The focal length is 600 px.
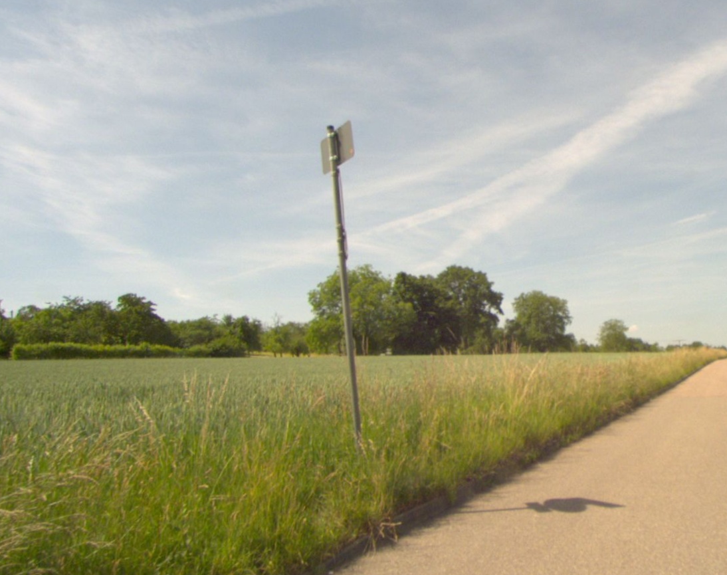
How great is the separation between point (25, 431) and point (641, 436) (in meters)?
9.02

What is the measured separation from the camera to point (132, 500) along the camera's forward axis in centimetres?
413

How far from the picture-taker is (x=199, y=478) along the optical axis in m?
5.28

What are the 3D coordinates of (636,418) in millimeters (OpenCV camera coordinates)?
(6344, 3007, 12812)

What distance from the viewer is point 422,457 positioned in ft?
19.3

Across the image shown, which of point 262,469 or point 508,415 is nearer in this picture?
point 262,469

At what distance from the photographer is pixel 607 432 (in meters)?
11.0

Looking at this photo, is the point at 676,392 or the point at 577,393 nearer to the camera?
the point at 577,393

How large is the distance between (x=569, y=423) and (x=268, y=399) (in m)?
4.92

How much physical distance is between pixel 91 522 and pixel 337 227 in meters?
2.93

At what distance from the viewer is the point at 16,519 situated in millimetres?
3439

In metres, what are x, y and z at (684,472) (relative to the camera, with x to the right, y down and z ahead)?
(4.15, 2.39, 6.93)

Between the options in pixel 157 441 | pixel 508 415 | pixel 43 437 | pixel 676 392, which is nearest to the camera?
pixel 157 441

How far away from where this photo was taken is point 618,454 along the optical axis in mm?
8561

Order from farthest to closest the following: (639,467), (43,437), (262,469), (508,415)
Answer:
(508,415)
(639,467)
(43,437)
(262,469)

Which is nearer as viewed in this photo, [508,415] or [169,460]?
[169,460]

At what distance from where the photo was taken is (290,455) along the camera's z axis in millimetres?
5373

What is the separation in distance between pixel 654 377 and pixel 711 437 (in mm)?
8799

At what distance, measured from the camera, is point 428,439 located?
22.7ft

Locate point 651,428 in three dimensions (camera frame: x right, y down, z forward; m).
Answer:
(5.88, 2.85, 11.19)

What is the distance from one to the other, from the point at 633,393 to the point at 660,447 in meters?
6.19

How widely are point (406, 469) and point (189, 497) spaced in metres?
2.11

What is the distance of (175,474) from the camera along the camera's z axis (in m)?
5.11
